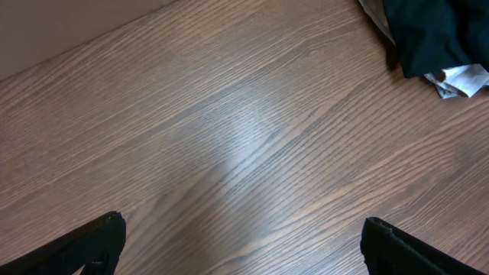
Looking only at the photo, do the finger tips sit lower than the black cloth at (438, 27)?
Yes.
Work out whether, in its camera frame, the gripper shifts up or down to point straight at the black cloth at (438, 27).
In the wrist camera frame, the gripper points at the black cloth at (438, 27) by going up.
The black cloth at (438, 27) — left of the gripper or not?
no
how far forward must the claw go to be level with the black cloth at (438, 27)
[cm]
Measured along the approach axis, the fingertips are short of the black cloth at (438, 27) by 28.7 cm.
